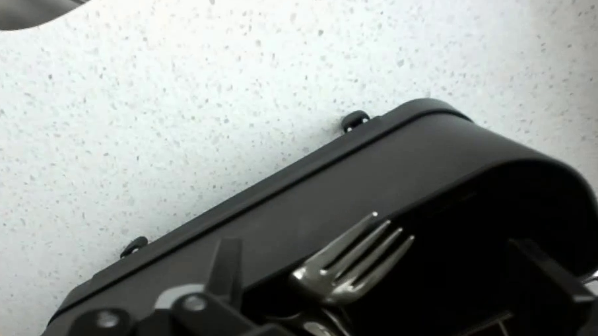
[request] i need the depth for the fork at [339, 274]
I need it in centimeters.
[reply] Close to 17.9 centimeters.
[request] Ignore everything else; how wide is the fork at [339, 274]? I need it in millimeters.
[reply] Roughly 23 millimeters.
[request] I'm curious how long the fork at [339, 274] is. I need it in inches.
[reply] I'd put the fork at [339, 274] at 1.6 inches.
